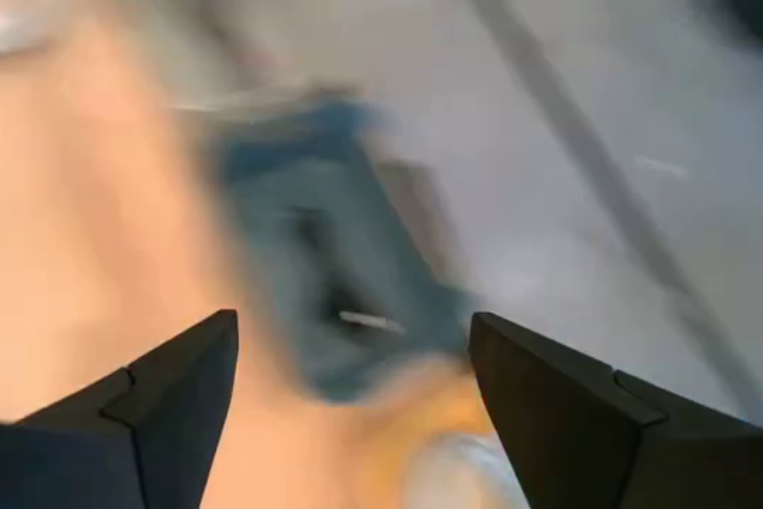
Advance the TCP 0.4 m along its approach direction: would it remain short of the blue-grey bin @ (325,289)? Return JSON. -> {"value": false}
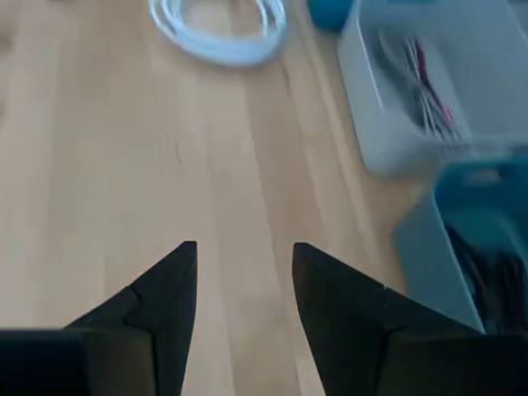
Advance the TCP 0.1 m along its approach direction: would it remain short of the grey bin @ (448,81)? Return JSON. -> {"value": true}
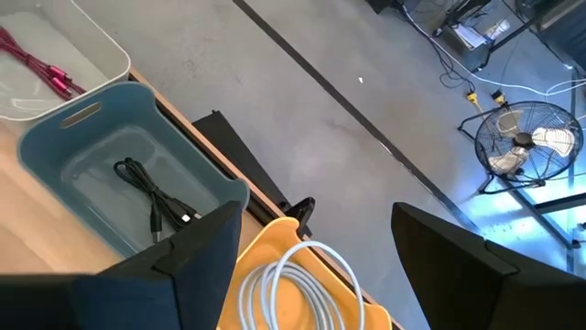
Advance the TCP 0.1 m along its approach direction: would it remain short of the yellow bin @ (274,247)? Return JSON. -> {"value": true}
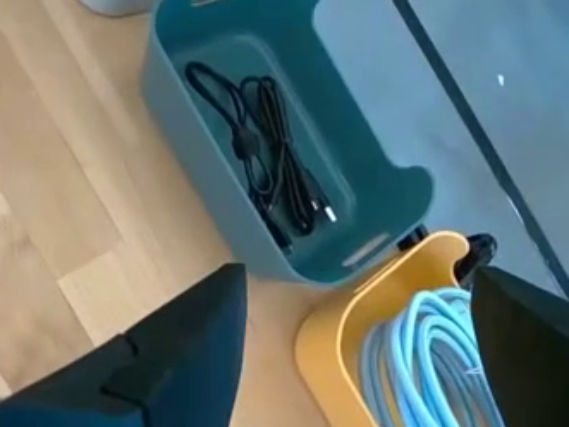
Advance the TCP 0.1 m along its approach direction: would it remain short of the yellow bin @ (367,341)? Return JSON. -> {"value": true}
